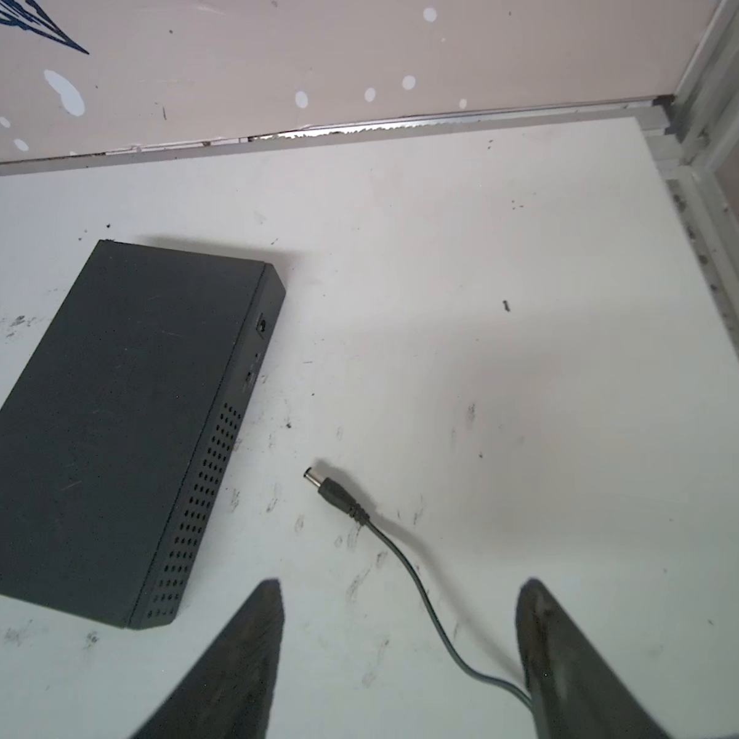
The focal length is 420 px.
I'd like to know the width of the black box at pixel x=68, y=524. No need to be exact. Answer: I'd say 11 centimetres.
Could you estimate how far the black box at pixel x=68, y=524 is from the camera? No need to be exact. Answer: Close to 17 centimetres.
